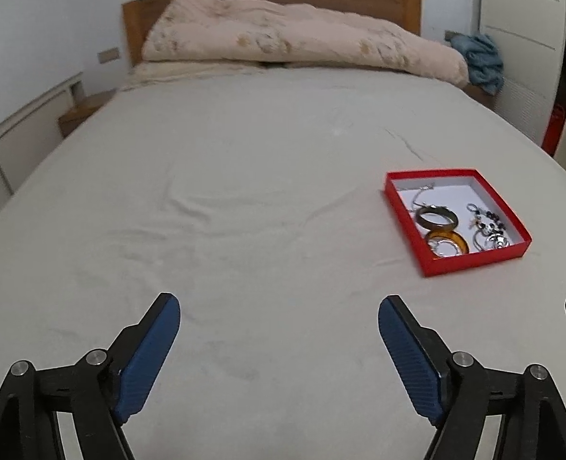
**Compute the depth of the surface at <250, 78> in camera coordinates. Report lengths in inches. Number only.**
44.8

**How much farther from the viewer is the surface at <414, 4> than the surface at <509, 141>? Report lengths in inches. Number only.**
22.9

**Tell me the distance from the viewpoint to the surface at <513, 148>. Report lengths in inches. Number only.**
25.7

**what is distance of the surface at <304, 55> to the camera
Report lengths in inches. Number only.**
45.8

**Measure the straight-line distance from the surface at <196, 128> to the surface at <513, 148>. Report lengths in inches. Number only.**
36.6

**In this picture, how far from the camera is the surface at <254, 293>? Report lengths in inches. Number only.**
14.3

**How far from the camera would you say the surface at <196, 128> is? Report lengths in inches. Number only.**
29.7

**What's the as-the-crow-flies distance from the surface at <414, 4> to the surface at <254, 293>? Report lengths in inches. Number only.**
75.2

